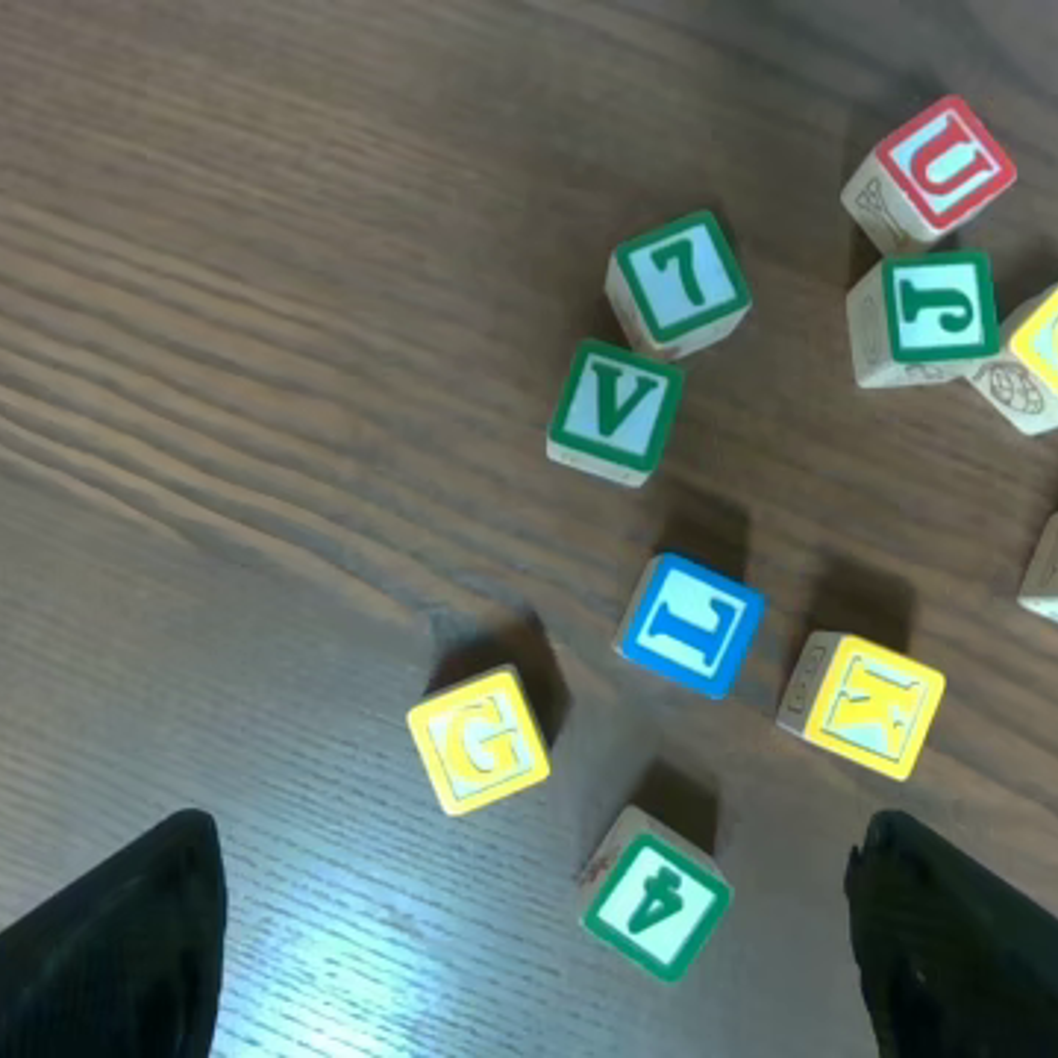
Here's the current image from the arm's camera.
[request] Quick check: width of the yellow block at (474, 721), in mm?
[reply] ~31 mm
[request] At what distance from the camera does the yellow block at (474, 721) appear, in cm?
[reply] ~25.0 cm
